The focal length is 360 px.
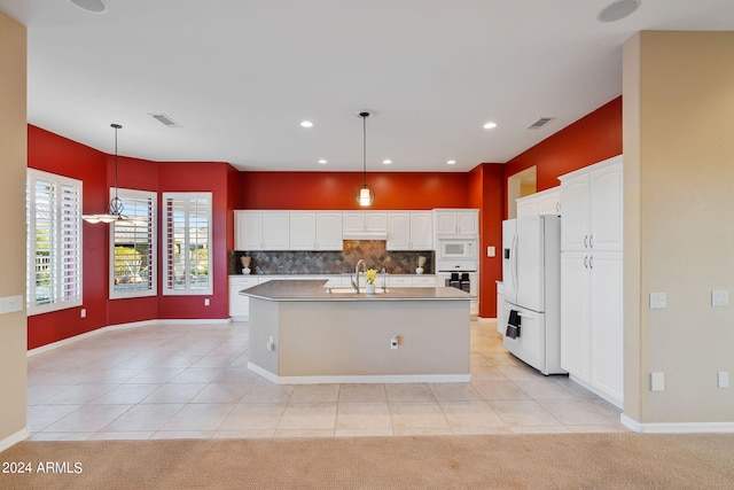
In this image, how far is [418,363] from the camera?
3.80m

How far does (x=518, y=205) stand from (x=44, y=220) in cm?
665

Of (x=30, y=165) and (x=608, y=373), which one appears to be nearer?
(x=608, y=373)

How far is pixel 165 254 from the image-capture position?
6.51m

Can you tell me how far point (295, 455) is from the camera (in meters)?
2.47

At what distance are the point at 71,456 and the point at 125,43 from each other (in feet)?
9.91

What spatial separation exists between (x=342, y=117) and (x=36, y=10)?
2740 mm

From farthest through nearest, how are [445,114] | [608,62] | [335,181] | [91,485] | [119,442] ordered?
[335,181] → [445,114] → [608,62] → [119,442] → [91,485]

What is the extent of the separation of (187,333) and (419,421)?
177 inches

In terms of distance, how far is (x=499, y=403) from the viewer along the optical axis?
3289 mm

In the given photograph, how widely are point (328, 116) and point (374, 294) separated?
2197mm

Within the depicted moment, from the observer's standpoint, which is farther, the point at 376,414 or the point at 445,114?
the point at 445,114

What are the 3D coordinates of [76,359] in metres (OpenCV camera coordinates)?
(-3.67, 1.45, 4.54)

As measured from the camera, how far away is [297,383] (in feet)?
12.3

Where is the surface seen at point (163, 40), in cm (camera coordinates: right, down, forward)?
(-156, -156, 276)

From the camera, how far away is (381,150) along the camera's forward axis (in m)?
5.89

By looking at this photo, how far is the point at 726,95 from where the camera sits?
8.87 feet

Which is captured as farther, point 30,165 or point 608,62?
point 30,165

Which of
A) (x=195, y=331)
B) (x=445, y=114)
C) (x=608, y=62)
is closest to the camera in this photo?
(x=608, y=62)

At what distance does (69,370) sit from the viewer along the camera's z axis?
4160 mm

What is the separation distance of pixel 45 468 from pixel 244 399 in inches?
55.1

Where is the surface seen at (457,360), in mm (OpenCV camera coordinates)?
(953, 1226, 3811)

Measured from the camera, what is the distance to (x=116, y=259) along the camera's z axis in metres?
6.09
